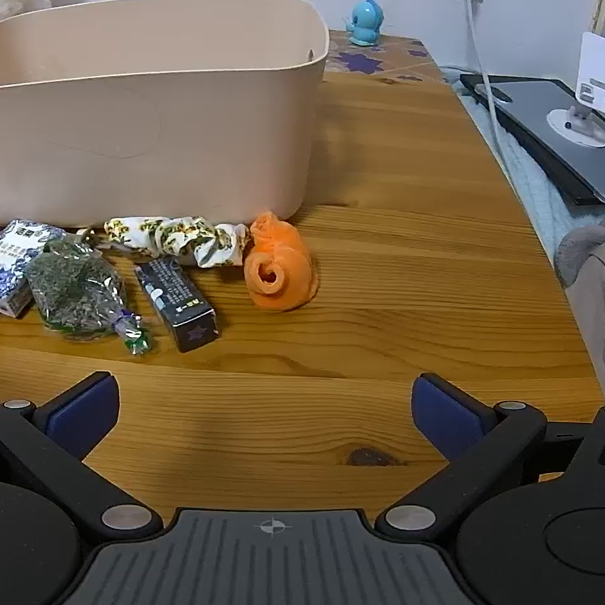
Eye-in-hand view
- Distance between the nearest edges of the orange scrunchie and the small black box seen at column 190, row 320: 2.3 cm
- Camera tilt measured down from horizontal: 48°
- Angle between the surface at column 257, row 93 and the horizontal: 84°
